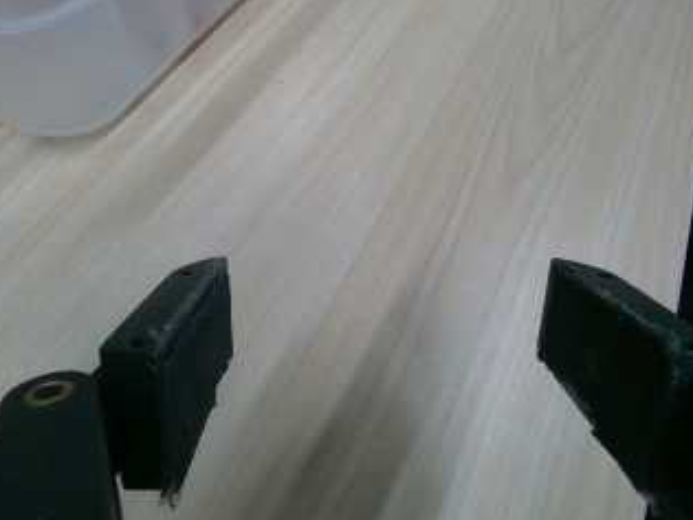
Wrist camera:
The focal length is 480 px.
Looking at this photo, what's the depth of the spot at pixel (427, 142)? No need to be exact. Reply in plain English.

Close to 18 cm.

The spot at pixel (370, 408) or the spot at pixel (155, 316): which one is farther away from the camera? Reply in plain English.

Farther: the spot at pixel (370, 408)

Distance of the spot at pixel (419, 309) from the lens? No need to be exact. Reply in plain English.

Roughly 15 cm from the viewpoint.

what is distance of the spot at pixel (553, 58) to the camera
No need to be exact. Reply in plain English.

Its depth is about 21 cm.

What depth does the camera see the spot at pixel (379, 329) at? No need to be exact. Reply in plain English.

I'd say 14 cm.

Say the depth of the spot at pixel (381, 384). No need to be exact. Reply in plain English.

About 14 cm from the camera.

